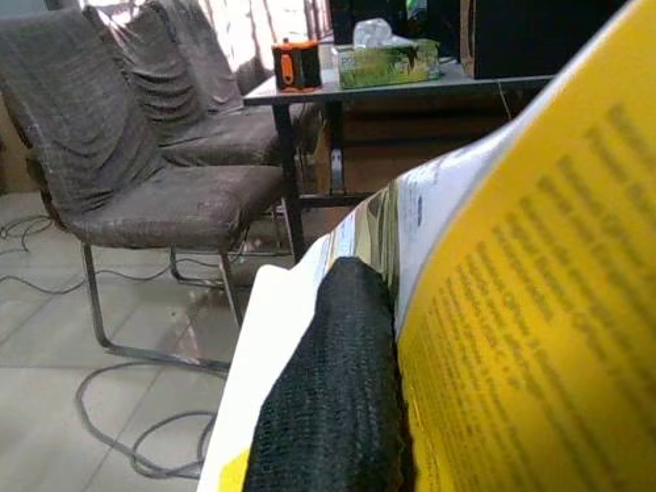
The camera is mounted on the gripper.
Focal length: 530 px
* **camera range to point 129,150:** 1.43 m
* **dist point 640,213 to point 164,174:** 1.52 m
* **depth reading for point 74,478:** 1.10 m
* **farthest of point 640,213 and point 246,191:** point 246,191
* **camera depth of point 164,174:** 1.48 m
* **camera distance point 96,142 minus point 472,187:** 1.28 m
* **point 472,187 ↔ point 246,191 distance:** 1.27 m
